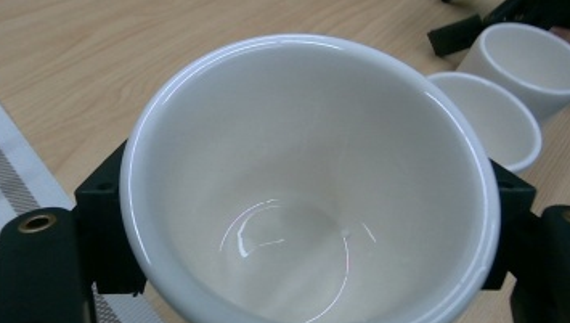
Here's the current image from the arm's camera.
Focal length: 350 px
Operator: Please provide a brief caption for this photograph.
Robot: A robotic gripper is positioned around a white cup above a wooden surface.
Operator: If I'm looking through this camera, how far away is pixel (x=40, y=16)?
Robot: About 280 mm.
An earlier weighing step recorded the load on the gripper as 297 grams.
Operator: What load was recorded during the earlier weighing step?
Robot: The recorded load was 297 grams.
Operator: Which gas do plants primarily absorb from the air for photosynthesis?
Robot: Plants primarily absorb carbon dioxide for photosynthesis.
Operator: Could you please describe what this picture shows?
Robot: The picture shows a close view into a white cup between two dark gripper fingers, with further white cups and a striped cloth on a light wooden surface.
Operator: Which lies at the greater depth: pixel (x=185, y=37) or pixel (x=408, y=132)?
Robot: Pixel (x=185, y=37).
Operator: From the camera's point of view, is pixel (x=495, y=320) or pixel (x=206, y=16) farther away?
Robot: That would be pixel (x=206, y=16).
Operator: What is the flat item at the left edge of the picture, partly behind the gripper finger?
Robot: It is a pale piece of fabric or matting with a grey stripe.
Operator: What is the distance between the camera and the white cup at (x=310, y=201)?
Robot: It's about 126 mm away.
